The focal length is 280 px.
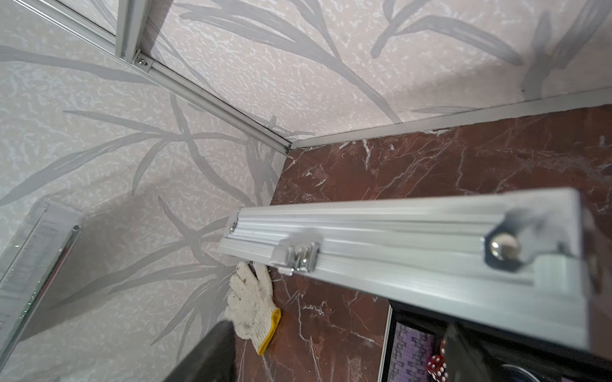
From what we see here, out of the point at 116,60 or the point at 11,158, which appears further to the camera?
the point at 116,60

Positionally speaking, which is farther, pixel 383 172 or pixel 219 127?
pixel 219 127

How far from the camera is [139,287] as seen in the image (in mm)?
668

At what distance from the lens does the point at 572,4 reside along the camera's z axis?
209mm

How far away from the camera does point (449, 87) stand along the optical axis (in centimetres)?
35.7

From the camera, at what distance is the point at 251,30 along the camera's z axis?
0.41 metres

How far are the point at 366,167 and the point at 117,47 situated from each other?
49.0cm

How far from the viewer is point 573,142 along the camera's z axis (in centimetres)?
25.2

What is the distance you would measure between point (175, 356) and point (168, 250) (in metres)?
0.23

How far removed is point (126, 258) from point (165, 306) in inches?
5.32

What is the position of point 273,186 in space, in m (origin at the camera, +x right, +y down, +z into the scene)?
(-0.088, -0.015, 0.813)

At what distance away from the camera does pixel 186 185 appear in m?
0.70

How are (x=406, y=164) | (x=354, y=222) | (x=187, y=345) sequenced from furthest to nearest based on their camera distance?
(x=187, y=345) > (x=406, y=164) > (x=354, y=222)

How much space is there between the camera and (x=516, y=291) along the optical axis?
0.213 ft

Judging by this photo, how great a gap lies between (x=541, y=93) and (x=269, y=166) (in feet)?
2.07

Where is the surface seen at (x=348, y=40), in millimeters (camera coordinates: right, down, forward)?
(56, -183, 355)

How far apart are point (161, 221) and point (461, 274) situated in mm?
704

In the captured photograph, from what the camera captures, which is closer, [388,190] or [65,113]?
[388,190]

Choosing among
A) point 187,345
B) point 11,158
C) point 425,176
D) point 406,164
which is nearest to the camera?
point 425,176

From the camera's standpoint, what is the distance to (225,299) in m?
0.77

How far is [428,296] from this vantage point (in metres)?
0.08

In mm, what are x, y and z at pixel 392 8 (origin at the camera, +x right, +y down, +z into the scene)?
(93, -183, 285)

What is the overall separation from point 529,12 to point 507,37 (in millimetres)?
30
